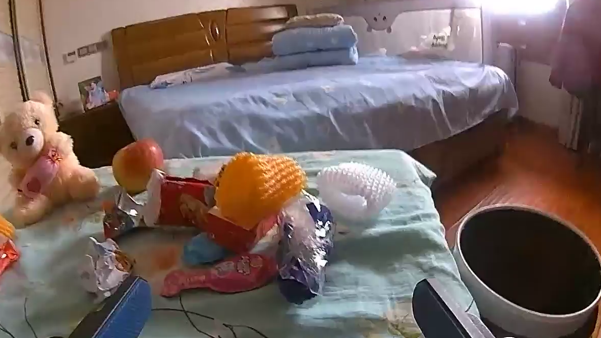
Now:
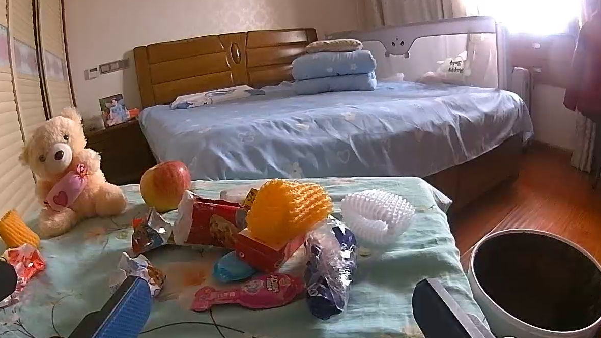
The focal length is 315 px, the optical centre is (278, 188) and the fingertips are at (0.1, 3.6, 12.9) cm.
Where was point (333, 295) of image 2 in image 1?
[306, 278]
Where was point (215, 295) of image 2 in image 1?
[184, 279]
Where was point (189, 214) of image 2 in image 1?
[157, 194]
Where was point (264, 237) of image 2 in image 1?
[234, 216]
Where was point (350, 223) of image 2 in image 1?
[327, 199]
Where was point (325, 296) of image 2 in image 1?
[298, 278]
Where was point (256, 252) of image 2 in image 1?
[226, 232]
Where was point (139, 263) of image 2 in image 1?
[106, 248]
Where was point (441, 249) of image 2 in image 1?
[425, 226]
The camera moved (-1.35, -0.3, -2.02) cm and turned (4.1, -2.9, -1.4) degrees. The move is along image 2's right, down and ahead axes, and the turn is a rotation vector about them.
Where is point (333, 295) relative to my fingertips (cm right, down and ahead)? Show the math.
Same point in image 1: (306, 278)
Lens distortion: too large to triangulate
Depth by eye ≈ 23.9 cm
Right of the camera ≈ 4.3 cm
Down from the camera ≈ 8.6 cm
Offset = (right, down, depth) - fingertips = (4.3, 8.6, 23.9) - (0.1, 3.6, 12.9) = (4.2, 5.0, 11.0) cm
Between the fingers? no
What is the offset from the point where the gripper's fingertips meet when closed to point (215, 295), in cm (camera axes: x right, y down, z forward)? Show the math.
Same point in image 1: (184, 279)
Lens distortion: too large to triangulate
Depth by eye ≈ 28.8 cm
Right of the camera ≈ -6.2 cm
Down from the camera ≈ 10.4 cm
Offset = (right, down, depth) - fingertips = (-6.2, 10.4, 28.8) - (0.1, 3.6, 12.9) = (-6.3, 6.8, 15.9) cm
Between the fingers? no
